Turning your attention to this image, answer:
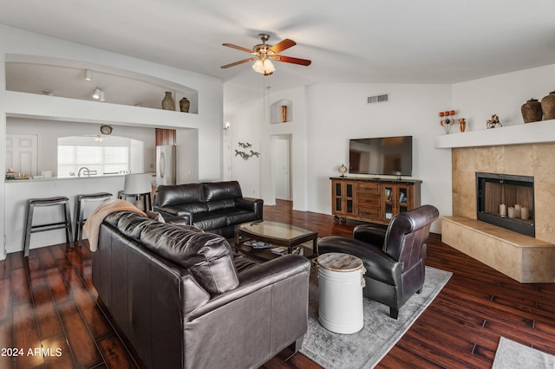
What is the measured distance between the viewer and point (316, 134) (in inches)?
270

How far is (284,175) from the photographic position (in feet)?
30.2

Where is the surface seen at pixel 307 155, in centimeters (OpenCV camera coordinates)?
(76, -73, 704)

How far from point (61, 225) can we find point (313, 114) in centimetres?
547

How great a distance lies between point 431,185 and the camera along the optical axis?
5176 millimetres

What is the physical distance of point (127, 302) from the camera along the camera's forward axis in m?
1.95

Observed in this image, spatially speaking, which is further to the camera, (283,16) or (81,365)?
(283,16)

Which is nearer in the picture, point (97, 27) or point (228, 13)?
point (228, 13)

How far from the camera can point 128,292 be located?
1907 millimetres

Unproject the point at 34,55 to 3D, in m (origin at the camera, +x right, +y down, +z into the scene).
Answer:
(-3.31, -1.77, 3.80)

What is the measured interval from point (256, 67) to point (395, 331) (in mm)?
3138

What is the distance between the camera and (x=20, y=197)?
159 inches

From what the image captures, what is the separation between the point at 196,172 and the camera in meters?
5.95

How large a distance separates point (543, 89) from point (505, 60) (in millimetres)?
748

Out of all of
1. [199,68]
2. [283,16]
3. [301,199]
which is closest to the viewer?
[283,16]

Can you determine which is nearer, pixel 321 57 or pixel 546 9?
pixel 546 9

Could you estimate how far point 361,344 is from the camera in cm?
204

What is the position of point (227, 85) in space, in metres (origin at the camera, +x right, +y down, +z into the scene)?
(-1.20, -2.38, 6.70)

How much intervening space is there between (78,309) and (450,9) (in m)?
4.15

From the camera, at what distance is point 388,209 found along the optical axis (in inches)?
209

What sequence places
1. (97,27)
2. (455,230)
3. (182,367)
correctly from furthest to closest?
1. (455,230)
2. (97,27)
3. (182,367)

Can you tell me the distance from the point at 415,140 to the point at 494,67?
1735 millimetres

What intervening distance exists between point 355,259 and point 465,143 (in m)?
3.25
